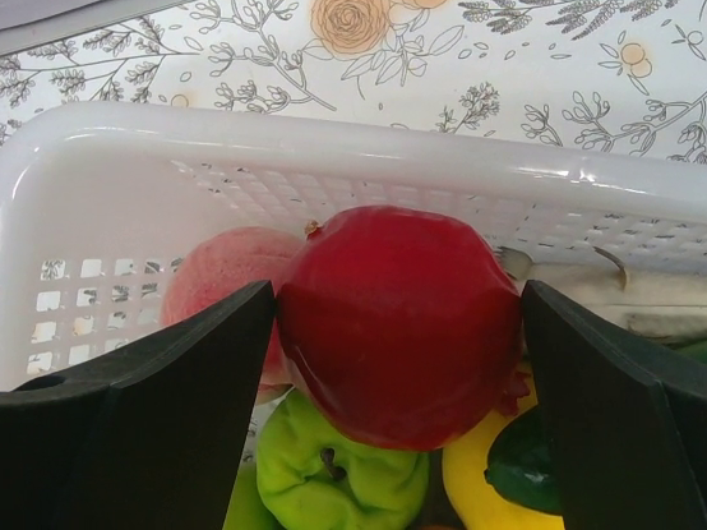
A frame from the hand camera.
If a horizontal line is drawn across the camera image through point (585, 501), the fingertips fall above it.
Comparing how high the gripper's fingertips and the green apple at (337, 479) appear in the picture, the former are higher.
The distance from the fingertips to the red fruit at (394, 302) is 0.8 inches.
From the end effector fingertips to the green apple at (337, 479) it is 3.0 inches.
